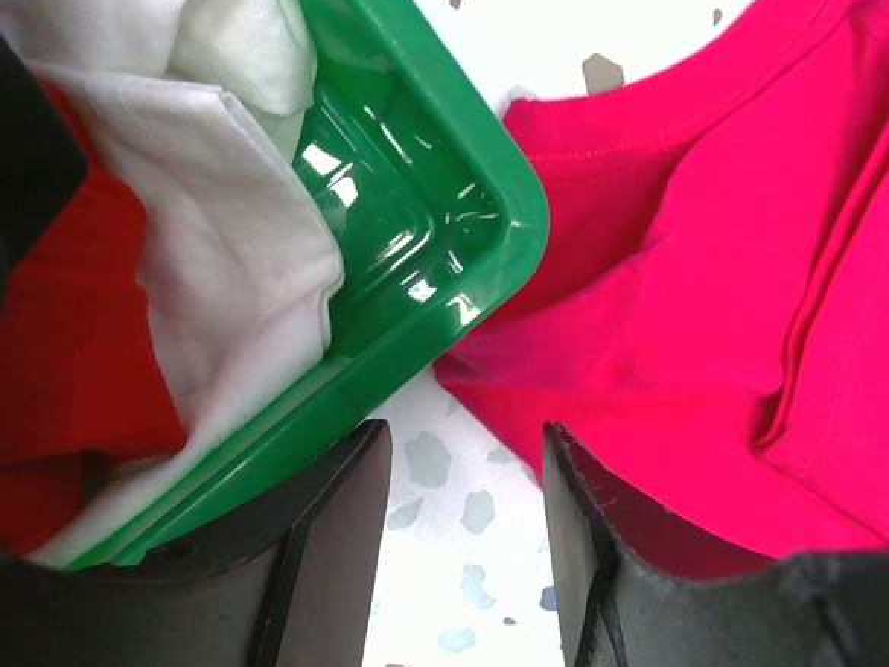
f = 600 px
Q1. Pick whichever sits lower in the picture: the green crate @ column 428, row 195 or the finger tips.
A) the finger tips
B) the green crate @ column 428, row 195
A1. A)

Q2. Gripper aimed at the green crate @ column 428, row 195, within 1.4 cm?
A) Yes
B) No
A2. B)

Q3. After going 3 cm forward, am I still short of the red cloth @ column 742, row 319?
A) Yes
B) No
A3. A)

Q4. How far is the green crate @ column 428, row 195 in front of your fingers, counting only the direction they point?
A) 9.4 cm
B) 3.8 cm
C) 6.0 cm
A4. C)

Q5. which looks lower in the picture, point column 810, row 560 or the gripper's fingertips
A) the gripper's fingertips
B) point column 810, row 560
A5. B)

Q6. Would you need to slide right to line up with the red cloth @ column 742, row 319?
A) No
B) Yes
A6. B)

